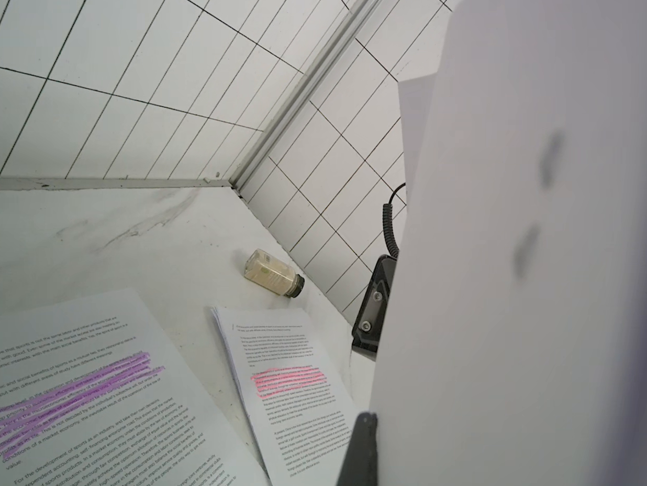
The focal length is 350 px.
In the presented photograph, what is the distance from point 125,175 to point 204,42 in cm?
25.8

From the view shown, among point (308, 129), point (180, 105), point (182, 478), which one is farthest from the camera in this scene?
point (308, 129)

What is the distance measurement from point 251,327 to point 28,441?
0.290 meters

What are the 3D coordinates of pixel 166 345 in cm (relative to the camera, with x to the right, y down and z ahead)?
(-19.2, 12.0, 48.2)

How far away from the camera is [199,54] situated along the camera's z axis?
0.572 metres

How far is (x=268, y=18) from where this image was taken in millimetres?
603

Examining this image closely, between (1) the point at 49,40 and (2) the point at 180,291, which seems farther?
(2) the point at 180,291

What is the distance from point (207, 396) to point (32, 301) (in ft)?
0.681

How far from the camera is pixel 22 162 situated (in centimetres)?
51.6

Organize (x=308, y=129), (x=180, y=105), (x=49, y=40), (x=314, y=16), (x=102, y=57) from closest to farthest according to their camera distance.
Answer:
(x=49, y=40)
(x=102, y=57)
(x=180, y=105)
(x=314, y=16)
(x=308, y=129)

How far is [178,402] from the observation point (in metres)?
0.440

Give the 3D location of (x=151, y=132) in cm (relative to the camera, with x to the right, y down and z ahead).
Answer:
(-28.0, -17.4, 62.7)

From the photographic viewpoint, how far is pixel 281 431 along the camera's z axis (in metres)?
0.496

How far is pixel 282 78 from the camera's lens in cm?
76.5

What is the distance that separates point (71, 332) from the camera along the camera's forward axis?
42.2 centimetres

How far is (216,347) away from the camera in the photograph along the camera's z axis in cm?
52.7

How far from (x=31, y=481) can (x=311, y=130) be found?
70.1 centimetres

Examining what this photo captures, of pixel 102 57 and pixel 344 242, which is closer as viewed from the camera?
pixel 102 57

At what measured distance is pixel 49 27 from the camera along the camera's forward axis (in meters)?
0.417

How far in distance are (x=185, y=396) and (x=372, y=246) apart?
0.486 meters

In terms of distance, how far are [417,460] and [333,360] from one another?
628mm

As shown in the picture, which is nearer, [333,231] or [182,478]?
[182,478]

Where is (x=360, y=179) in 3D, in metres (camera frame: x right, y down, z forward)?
(0.092, -0.139, 0.805)
